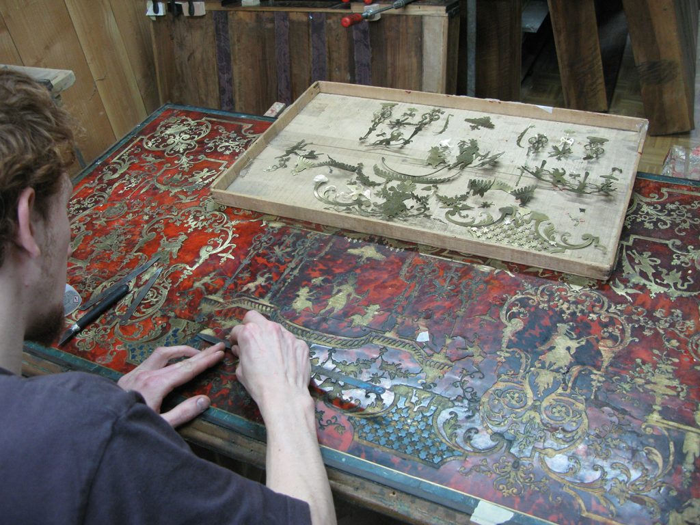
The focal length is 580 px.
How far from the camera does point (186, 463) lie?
887 millimetres

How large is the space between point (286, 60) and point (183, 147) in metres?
1.13

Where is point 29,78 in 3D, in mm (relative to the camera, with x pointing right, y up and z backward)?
(-582, 333, -1057)

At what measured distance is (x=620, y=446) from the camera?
1.12 meters

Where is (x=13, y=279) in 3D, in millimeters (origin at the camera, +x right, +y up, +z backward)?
(-571, -30, -988)

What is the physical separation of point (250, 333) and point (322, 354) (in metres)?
0.17

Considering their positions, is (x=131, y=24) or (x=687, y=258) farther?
(x=131, y=24)

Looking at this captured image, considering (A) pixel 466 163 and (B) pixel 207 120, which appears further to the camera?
(B) pixel 207 120

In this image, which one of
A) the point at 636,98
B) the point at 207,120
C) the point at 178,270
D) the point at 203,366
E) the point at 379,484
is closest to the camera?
the point at 379,484

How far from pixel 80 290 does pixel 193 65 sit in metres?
2.02

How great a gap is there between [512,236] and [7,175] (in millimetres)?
1153

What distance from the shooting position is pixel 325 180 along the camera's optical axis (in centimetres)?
182

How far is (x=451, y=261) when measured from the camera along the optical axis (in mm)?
1558

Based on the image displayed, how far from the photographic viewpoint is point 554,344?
1.32m

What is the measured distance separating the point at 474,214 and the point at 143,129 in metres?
1.39

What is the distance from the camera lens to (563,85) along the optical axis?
3262 millimetres

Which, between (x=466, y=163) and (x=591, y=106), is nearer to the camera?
(x=466, y=163)

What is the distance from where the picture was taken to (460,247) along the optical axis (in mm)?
1562

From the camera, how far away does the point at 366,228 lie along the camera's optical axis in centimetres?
166

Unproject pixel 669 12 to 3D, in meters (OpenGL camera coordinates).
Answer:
(1.58, 1.24, -2.89)

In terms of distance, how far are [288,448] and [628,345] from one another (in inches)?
30.7

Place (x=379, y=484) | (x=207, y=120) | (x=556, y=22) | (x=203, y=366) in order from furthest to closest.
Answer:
(x=556, y=22)
(x=207, y=120)
(x=203, y=366)
(x=379, y=484)

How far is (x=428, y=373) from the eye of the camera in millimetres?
1285
